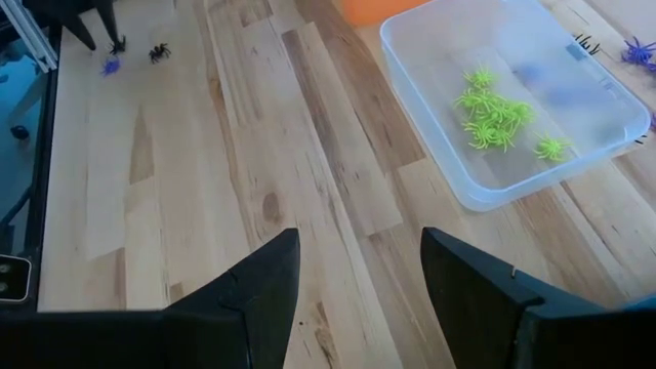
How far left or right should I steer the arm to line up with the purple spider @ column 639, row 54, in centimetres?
right by 27.2 centimetres
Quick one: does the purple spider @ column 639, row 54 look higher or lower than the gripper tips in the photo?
higher
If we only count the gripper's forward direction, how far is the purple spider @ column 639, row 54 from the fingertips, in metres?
approx. 0.235 metres
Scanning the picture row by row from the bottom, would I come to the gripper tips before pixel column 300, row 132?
yes
